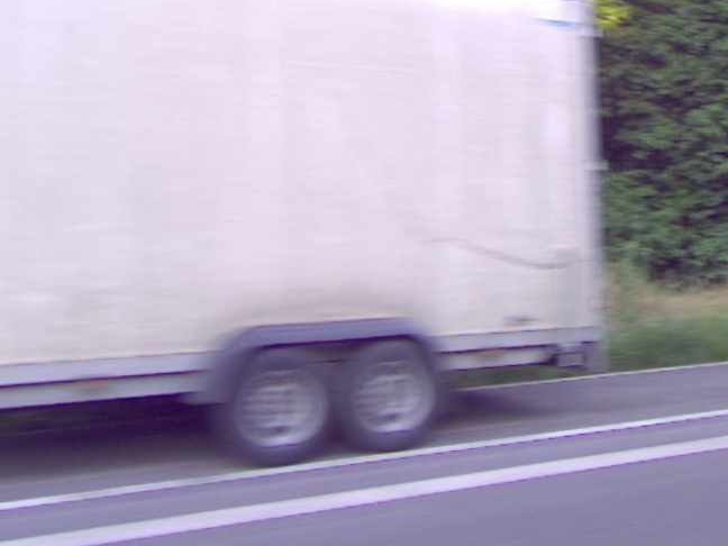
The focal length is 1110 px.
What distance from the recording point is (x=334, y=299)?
661 cm

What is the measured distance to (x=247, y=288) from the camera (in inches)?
250

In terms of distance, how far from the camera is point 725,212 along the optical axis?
17484 mm

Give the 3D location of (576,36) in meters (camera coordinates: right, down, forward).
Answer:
(1.47, -1.56, 7.45)

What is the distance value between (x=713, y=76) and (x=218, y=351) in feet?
41.1

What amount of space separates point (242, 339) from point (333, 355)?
0.60 meters

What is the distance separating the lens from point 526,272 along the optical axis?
7269 mm

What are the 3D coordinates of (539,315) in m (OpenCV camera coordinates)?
(1.18, 0.26, 7.33)

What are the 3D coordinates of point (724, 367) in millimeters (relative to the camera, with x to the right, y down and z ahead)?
(3057, 765, 9320)

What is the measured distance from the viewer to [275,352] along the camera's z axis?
20.7 ft

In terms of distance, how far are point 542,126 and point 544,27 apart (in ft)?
2.12

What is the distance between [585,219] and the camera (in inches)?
300

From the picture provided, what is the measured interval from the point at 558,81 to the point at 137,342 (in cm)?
326

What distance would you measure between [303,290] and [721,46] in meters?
11.8

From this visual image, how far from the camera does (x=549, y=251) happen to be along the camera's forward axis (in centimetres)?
736

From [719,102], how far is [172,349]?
12.5 meters

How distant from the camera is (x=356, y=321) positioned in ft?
21.5

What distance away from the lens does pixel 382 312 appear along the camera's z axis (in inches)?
264
